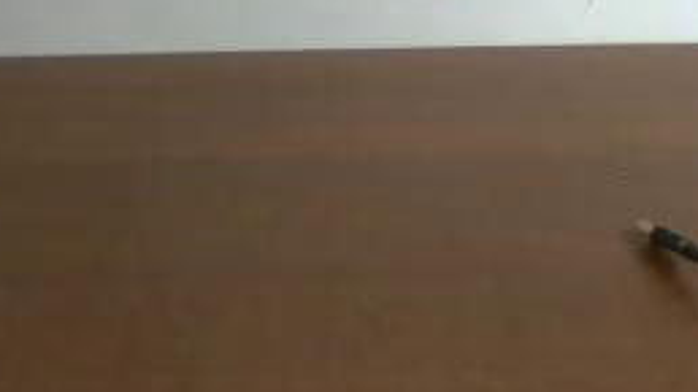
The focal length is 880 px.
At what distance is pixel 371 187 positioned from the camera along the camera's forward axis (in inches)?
18.38

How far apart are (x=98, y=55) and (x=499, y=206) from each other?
0.333m

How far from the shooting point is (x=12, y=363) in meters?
0.368

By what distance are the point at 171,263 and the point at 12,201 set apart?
11.3 centimetres

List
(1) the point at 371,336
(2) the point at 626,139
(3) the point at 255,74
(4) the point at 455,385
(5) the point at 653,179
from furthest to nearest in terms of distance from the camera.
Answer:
(3) the point at 255,74
(2) the point at 626,139
(5) the point at 653,179
(1) the point at 371,336
(4) the point at 455,385

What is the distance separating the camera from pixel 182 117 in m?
0.547

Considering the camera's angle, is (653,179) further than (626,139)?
No

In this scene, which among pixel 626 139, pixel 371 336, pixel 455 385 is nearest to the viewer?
pixel 455 385

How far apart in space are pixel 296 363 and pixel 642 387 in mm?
136

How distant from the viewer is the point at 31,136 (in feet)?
1.757

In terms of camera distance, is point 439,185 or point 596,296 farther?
point 439,185

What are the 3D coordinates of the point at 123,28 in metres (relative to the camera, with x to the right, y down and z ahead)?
(-0.158, -0.118, 0.619)

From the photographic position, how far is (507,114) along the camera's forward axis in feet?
1.744

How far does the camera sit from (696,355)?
35.0 cm

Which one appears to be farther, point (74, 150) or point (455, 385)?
point (74, 150)

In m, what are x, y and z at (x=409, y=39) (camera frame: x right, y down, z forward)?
(0.043, -0.111, 0.614)

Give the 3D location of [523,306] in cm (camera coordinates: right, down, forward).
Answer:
(7.6, 4.8, 38.0)

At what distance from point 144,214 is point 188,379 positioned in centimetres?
12.7

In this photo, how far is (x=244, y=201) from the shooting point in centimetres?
46.2

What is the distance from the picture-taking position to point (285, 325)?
1.240ft

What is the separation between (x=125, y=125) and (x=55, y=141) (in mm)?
41

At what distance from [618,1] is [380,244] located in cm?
28.6

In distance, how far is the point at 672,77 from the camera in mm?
565
